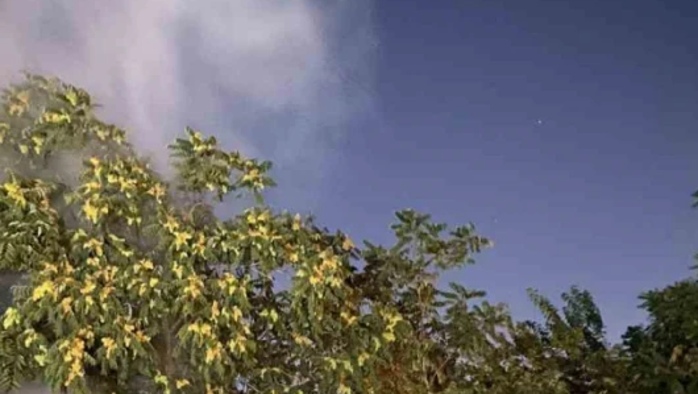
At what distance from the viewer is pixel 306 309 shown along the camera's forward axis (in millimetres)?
16093

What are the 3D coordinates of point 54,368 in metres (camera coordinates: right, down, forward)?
(-3.83, 2.23, 13.95)

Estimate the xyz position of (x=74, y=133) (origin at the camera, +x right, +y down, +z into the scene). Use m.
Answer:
(-3.98, -0.92, 15.72)

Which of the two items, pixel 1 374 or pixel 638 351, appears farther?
pixel 638 351

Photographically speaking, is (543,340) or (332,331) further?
(543,340)

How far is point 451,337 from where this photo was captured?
18.5m

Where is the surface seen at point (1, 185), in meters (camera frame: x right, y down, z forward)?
(-4.70, -0.16, 14.61)

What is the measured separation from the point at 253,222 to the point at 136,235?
172 centimetres

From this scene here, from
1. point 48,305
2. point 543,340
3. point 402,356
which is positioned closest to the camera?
point 48,305

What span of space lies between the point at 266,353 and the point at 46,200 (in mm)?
3936

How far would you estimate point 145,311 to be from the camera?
14.9 meters

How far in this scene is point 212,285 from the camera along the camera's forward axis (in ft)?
50.3

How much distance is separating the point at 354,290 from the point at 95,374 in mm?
4481

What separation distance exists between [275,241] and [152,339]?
2271mm

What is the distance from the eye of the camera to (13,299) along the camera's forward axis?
14.6 meters

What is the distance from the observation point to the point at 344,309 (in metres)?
16.7

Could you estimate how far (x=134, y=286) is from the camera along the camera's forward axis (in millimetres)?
14732

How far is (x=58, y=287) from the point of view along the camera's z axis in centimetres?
1405

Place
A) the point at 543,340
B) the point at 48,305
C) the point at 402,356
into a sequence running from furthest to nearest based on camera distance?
the point at 543,340 > the point at 402,356 > the point at 48,305

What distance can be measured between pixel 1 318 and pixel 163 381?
2.36 meters

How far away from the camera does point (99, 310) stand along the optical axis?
14442 millimetres

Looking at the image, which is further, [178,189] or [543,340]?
[543,340]

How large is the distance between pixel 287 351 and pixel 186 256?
2298 millimetres
